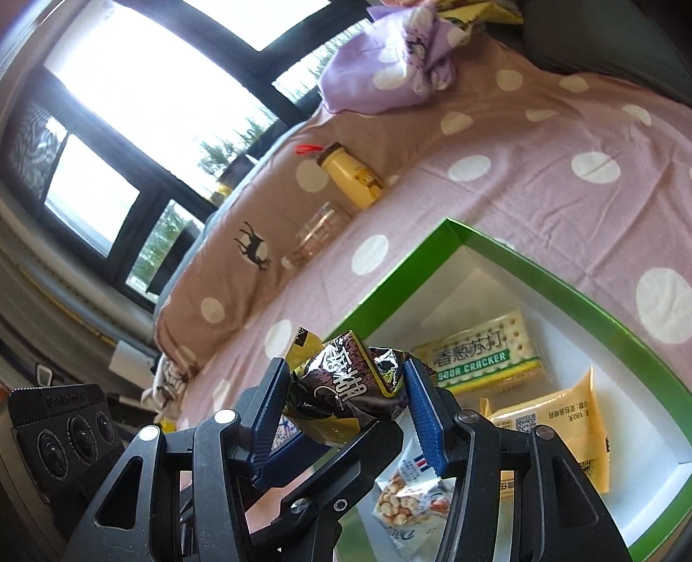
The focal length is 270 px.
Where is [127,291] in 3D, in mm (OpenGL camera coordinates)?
(-1160, -39, -1109)

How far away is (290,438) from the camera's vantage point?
11.4 cm

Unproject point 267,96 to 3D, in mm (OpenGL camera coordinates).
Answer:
(-319, 763, -903)

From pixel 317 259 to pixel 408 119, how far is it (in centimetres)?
31.9

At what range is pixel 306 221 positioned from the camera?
1.756 ft

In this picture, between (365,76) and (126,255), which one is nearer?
(365,76)

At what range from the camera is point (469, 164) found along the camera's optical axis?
1.130 ft

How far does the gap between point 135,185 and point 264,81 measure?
2.345ft

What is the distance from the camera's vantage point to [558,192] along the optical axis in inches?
8.54

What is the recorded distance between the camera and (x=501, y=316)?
18.4 centimetres

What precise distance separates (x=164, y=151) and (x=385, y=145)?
3.454 feet

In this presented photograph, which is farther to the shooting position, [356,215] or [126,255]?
[126,255]

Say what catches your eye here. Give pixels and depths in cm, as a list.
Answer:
- green-rimmed white box (441,244): 22.1 cm
- peanut packet (410,500): 12.0 cm
- yellow packet (556,416): 10.5 cm
- soda cracker pack (477,355): 17.9 cm

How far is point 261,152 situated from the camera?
1111mm

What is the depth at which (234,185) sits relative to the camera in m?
1.155

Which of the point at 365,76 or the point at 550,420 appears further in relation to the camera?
the point at 365,76

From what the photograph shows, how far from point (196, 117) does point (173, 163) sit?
9.14 inches

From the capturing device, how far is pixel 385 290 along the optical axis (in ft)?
0.744
